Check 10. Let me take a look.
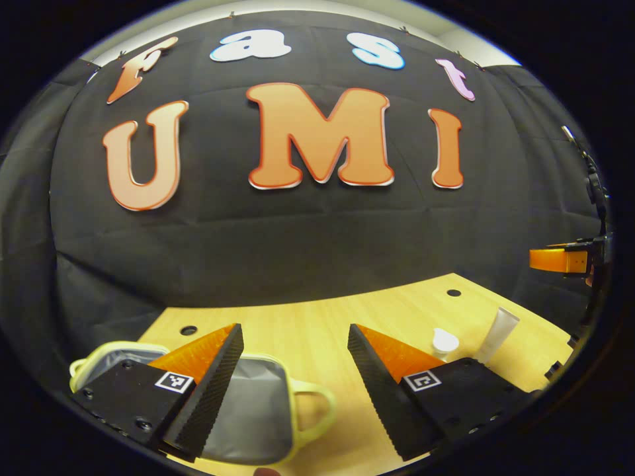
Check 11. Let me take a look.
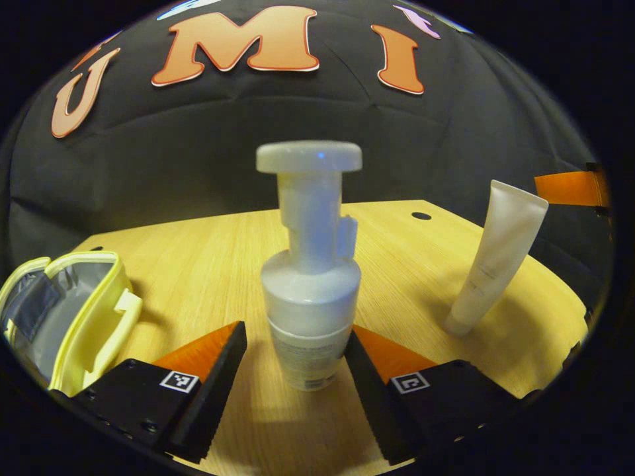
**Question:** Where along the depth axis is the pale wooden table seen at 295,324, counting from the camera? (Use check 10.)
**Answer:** approx. 21.5 inches

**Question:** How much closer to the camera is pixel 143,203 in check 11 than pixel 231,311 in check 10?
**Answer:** 7.3 inches

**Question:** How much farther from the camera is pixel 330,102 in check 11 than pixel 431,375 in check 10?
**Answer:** 13.4 inches

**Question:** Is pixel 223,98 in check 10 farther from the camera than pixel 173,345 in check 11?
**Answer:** yep

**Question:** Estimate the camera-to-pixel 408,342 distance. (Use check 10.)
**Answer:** approx. 17.1 inches

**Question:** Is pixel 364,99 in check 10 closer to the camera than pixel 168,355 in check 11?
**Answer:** nope

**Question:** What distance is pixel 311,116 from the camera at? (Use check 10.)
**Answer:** approx. 18.4 inches

